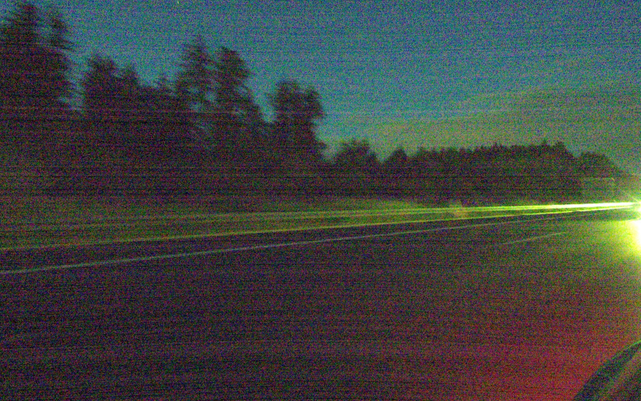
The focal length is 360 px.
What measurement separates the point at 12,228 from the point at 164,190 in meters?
10.7

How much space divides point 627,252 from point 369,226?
894 cm

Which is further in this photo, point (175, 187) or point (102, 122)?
point (102, 122)

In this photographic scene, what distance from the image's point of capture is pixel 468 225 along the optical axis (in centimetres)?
1774

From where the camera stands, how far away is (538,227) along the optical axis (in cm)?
1727

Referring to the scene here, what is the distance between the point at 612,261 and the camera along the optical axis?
324 inches

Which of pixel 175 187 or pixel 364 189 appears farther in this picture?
pixel 364 189

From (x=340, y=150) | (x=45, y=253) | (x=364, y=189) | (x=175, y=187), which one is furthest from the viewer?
(x=340, y=150)

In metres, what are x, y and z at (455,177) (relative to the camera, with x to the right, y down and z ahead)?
(24.03, -4.01, 65.43)

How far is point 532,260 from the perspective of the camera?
8352mm

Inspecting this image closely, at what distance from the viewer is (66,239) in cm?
1020

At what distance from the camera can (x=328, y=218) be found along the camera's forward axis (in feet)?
56.6

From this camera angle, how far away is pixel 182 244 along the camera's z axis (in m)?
10.4

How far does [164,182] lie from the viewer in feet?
65.7

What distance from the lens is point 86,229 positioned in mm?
10702

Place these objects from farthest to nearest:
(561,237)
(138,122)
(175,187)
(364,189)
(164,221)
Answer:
(138,122) → (364,189) → (175,187) → (561,237) → (164,221)

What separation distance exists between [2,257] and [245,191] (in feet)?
43.2

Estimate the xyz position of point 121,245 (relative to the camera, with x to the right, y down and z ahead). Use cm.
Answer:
(-542, 118, 983)

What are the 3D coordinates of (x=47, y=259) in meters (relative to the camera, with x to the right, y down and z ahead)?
(-5.95, 1.23, 7.87)

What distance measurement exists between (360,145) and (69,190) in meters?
45.4

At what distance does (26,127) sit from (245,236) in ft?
186

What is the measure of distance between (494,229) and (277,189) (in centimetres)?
1286
